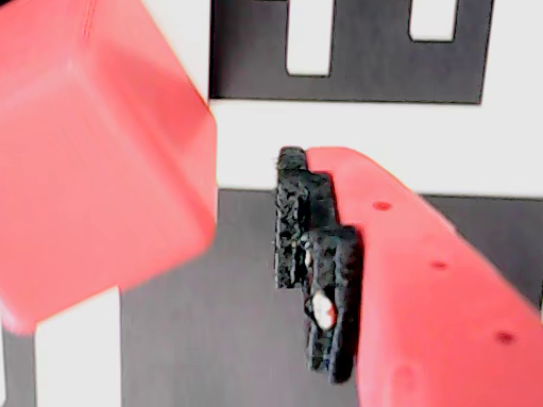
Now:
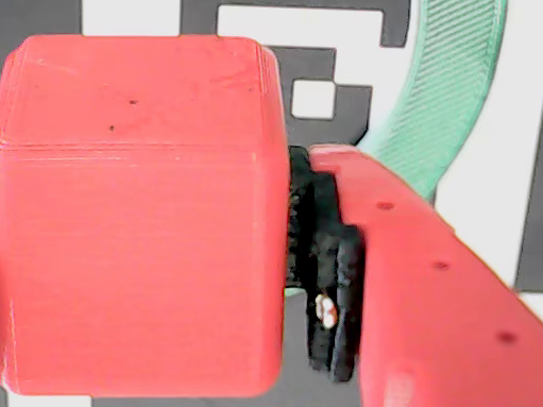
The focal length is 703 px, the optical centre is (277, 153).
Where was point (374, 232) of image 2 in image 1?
moved
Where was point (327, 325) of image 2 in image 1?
moved
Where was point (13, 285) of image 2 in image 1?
out of view
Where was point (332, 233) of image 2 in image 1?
on the gripper
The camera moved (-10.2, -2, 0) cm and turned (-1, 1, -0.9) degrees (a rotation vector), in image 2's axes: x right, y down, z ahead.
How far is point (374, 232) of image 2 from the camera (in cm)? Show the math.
Same point in image 1: it moved, so can't triangulate
Estimated depth ≈ 10.1 cm
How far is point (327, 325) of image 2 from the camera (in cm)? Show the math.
Same point in image 1: it moved, so can't triangulate
Estimated depth ≈ 10.1 cm
